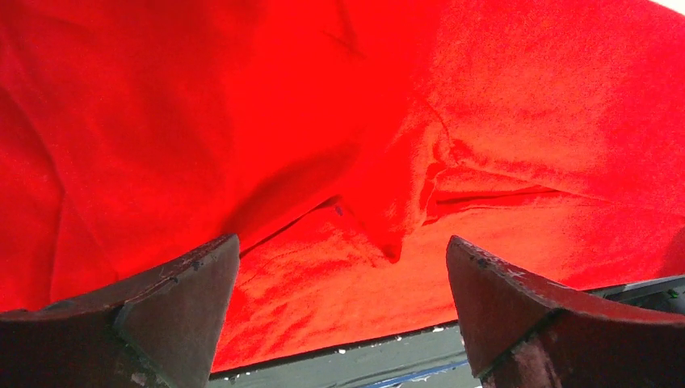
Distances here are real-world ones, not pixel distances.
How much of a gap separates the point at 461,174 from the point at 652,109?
15.1cm

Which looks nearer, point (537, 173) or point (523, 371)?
point (523, 371)

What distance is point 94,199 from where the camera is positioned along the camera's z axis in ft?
0.475

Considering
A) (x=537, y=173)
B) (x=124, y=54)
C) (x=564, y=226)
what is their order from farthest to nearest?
(x=564, y=226), (x=537, y=173), (x=124, y=54)

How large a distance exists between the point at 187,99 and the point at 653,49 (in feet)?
0.858

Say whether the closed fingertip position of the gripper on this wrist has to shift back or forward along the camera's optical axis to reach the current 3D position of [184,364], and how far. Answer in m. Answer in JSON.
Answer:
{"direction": "back", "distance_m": 0.050}

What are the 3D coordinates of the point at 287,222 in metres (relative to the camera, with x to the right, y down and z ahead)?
(-0.029, 0.013, 0.181)

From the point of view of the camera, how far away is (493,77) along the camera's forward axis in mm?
178

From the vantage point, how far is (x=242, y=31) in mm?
129

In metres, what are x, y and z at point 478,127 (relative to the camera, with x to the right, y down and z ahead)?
(0.074, -0.039, 0.192)

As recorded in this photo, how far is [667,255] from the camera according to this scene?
1.209 feet

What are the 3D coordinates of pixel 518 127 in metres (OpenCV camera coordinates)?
(0.102, -0.041, 0.202)

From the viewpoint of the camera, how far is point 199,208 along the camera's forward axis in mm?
163

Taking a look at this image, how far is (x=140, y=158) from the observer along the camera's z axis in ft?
0.465

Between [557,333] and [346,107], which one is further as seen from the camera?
[346,107]

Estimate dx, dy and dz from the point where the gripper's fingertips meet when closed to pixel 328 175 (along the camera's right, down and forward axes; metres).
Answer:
(-0.006, -0.030, 0.023)

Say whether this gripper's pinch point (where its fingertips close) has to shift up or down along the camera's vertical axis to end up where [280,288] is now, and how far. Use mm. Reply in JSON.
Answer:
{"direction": "down", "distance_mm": 36}

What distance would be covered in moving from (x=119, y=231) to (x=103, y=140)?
0.044 m

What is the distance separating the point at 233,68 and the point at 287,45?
0.076 ft

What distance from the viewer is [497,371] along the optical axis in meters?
0.097

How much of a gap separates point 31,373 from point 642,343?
0.310 feet

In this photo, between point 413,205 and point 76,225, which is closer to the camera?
point 76,225

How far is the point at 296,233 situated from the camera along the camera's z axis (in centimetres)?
18.8

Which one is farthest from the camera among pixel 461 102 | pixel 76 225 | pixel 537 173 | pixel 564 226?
pixel 564 226

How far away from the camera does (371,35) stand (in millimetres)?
145

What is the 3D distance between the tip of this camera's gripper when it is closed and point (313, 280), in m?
0.073
